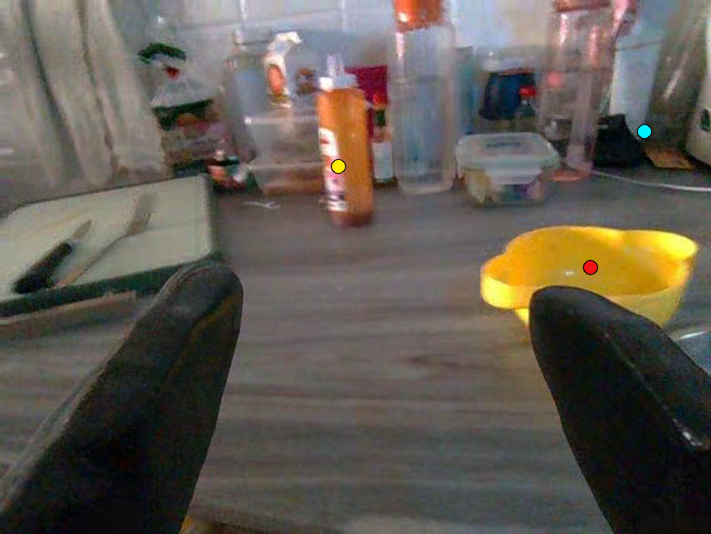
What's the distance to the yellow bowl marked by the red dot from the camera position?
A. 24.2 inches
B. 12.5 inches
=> B. 12.5 inches
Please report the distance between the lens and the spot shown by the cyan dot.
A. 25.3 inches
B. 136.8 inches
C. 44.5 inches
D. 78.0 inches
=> A. 25.3 inches
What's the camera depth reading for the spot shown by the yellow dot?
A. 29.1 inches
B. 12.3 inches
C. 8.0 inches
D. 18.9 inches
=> D. 18.9 inches
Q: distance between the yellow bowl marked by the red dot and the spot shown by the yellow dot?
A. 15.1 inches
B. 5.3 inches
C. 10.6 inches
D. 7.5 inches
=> C. 10.6 inches
